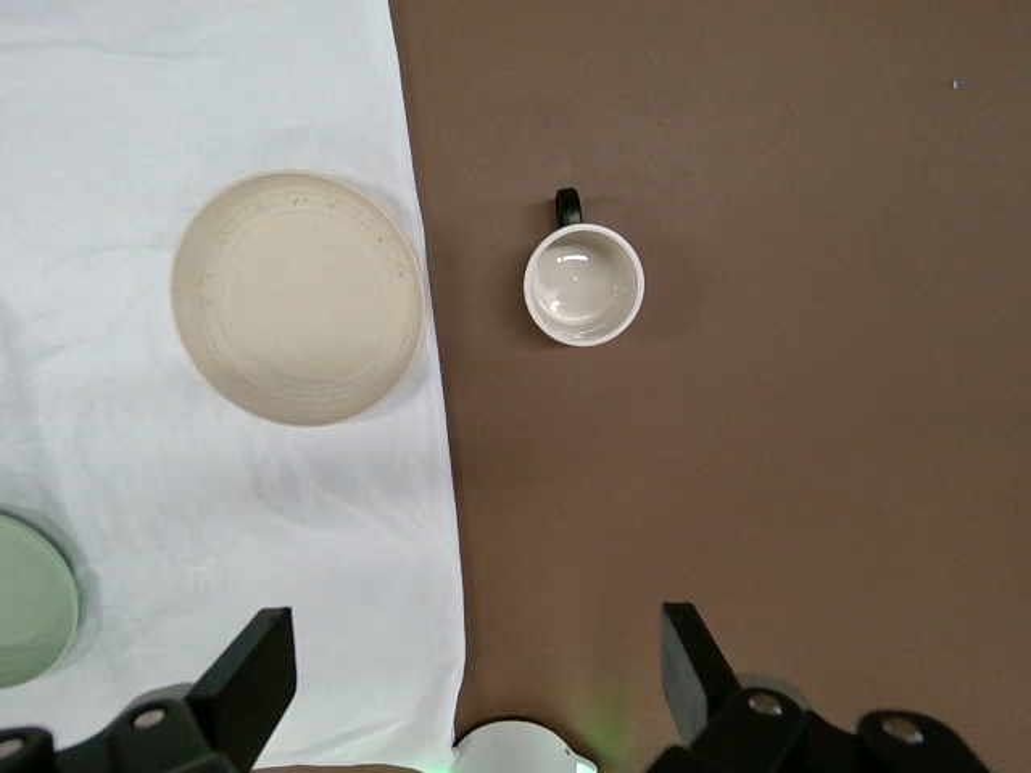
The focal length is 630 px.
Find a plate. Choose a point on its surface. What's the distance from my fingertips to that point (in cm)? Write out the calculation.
Where the fingertips would meet: pixel (478, 616), depth ≈ 16.4 cm
Plate: pixel (298, 305), depth ≈ 56.9 cm
Ahead = object depth - fingertip depth = 56.9 - 16.4 = 40.5 cm
Right of the fingertips ≈ -19.1 cm
Down from the fingertips ≈ -13.7 cm
Distance = √(ahead² + right² + down²) = √(40.5² + (-19.1)² + (-13.7)²) = 46.8 cm
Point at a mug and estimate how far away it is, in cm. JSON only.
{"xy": [585, 274], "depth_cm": 56.8}
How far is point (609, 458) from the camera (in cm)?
61.1
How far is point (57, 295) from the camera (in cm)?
57.1
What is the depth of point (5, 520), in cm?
60.5
